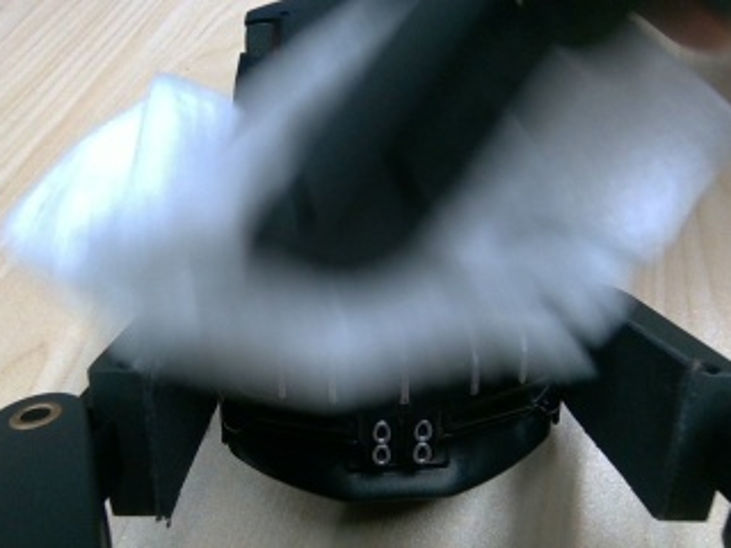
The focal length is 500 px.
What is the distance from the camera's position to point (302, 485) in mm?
80

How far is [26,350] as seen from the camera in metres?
0.132

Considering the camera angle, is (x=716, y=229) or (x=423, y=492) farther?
(x=716, y=229)

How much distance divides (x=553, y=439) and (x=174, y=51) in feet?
0.627

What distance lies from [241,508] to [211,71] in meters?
0.153

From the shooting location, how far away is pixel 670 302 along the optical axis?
123 mm

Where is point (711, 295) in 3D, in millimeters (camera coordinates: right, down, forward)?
(84, 5, 123)

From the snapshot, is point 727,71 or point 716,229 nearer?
point 716,229

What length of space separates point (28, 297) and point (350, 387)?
117 mm

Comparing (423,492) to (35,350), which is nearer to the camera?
(423,492)

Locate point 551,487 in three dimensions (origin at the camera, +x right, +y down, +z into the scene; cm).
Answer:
(3.9, 4.5, 10.5)

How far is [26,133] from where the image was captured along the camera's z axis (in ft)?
0.582

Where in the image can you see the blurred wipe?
(204, 263)

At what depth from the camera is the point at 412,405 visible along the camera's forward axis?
0.253ft

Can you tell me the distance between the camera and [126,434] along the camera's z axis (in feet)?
0.221

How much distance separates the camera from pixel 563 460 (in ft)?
0.352

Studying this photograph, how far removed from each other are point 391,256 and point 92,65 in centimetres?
19.9

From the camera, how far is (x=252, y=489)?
109 millimetres
